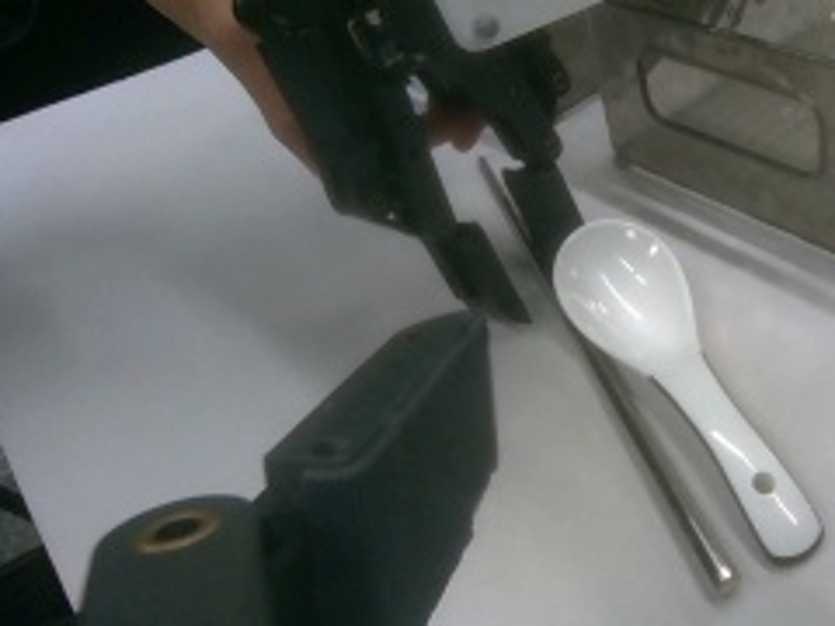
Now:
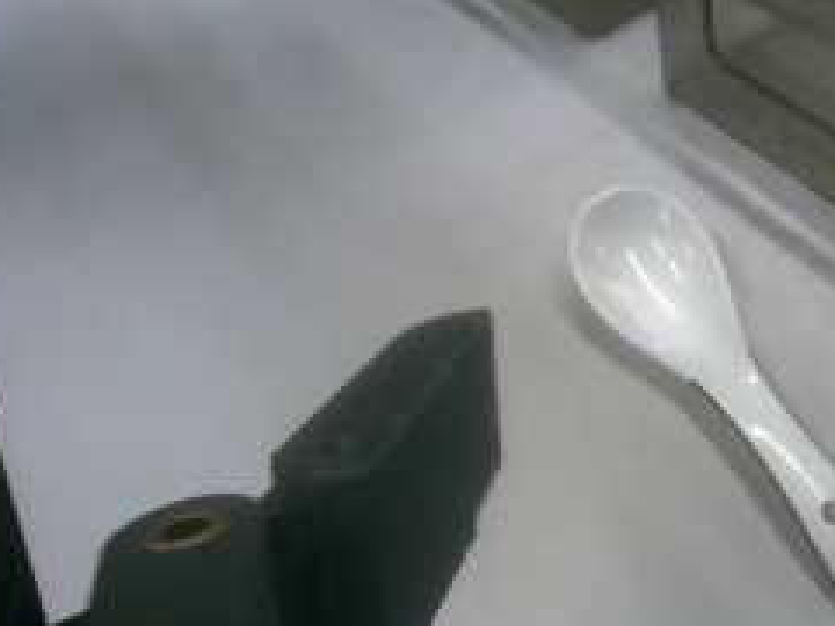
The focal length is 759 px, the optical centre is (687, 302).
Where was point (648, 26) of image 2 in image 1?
[595, 107]
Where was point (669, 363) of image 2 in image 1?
[646, 366]
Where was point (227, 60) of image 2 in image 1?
[219, 179]
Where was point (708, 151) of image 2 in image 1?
[659, 199]
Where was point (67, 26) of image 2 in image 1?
[67, 169]
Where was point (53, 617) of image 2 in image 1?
out of view
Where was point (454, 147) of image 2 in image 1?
hidden
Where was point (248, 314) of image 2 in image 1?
[260, 381]
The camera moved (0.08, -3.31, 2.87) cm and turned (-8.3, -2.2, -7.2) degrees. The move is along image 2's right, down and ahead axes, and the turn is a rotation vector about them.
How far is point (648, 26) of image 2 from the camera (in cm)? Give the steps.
Same point in image 1: (595, 107)
Lens distortion: small
With the camera's turn undone = (595, 107) rotated by (8.3, 2.2, 7.2) degrees = (654, -23)
Parallax in y = -23 - 26 = -49 px
Pixels from centre = -23 - 302 = -325 px
Depth = (focal length * move down - pixels from centre * move ahead) / parallax = (759 * (-3.31) - (-325) * 2.87) / (-49) = (-2512.29 - (-932.75)) / (-49) = -1579.54 / (-49) = 32.2 cm
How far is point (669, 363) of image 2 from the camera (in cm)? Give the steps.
Same point in image 1: (646, 366)
Lens distortion: small
With the camera's turn undone = (646, 366) rotated by (8.3, 2.2, 7.2) degrees = (674, 252)
Parallax in y = 252 - 363 = -111 px
Pixels from centre = 252 - 302 = -50 px
Depth = (focal length * move down - pixels from centre * move ahead) / parallax = (759 * (-3.31) - (-50) * 2.87) / (-111) = (-2512.29 - (-143.5)) / (-111) = -2368.79 / (-111) = 21.3 cm
